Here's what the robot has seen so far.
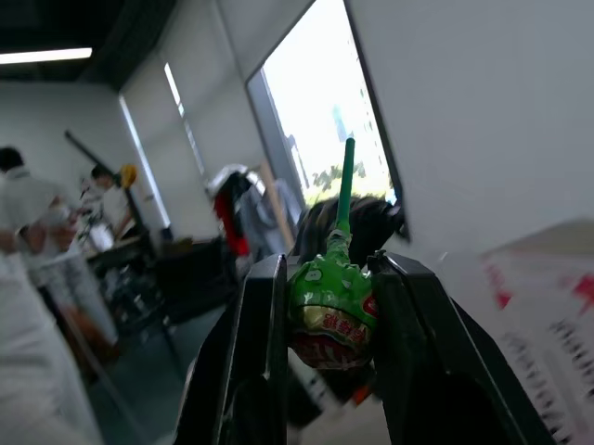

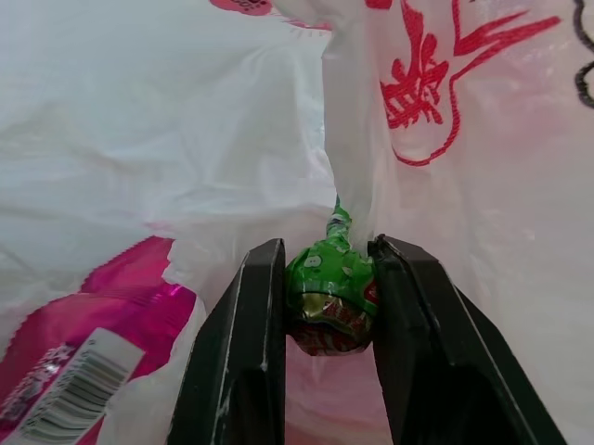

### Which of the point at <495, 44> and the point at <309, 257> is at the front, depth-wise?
The point at <309, 257>.

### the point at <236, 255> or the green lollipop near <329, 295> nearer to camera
The green lollipop near <329, 295>.

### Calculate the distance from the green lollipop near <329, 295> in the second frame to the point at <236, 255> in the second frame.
0.044 m.

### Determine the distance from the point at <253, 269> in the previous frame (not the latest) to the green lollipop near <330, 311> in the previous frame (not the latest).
0.021 m.

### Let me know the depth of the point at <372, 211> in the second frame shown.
0.087 m.

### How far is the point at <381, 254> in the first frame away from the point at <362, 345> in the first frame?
0.026 m.

